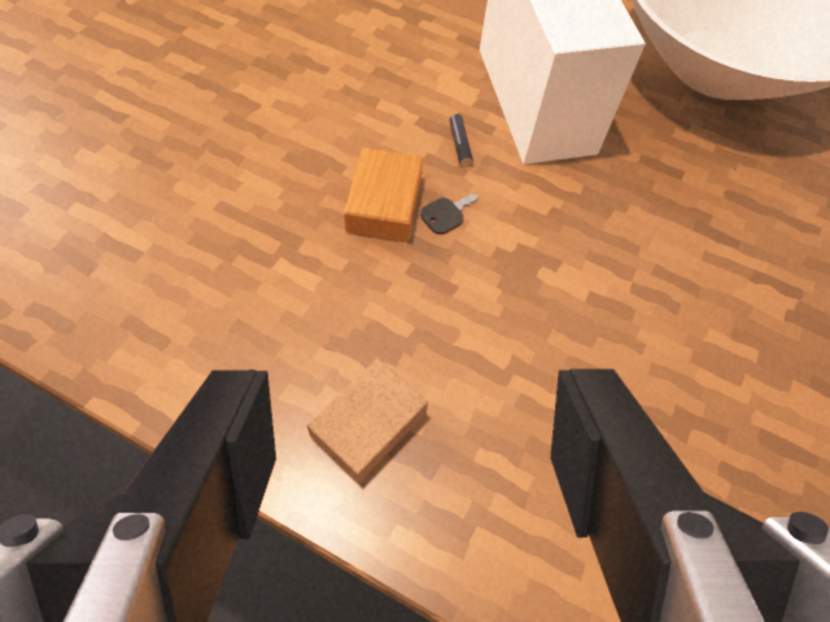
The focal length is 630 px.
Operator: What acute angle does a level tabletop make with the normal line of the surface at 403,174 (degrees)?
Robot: Approximately 90°.
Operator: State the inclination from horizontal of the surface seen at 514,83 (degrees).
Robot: Approximately 90°.
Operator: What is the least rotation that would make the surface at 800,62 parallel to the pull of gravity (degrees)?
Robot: Approximately 45°.
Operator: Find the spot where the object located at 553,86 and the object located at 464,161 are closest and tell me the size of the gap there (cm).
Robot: Approximately 3.5 cm.
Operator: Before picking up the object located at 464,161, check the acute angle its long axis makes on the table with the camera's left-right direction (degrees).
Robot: Approximately 82°.
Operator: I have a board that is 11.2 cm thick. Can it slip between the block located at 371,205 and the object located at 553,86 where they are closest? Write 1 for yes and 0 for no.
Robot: 0
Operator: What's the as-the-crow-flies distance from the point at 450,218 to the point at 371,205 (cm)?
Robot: Approximately 5.8 cm.
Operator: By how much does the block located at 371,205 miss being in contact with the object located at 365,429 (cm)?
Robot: Approximately 9.7 cm.
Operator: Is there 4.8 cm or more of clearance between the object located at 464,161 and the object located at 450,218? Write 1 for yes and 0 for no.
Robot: 0
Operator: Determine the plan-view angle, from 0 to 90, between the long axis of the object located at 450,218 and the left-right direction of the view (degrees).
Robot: Approximately 35°.
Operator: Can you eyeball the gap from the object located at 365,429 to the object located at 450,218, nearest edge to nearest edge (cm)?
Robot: Approximately 11.0 cm.
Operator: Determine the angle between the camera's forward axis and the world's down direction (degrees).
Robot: Approximately 29°.
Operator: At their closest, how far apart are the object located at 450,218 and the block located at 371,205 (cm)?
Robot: Approximately 0.4 cm.
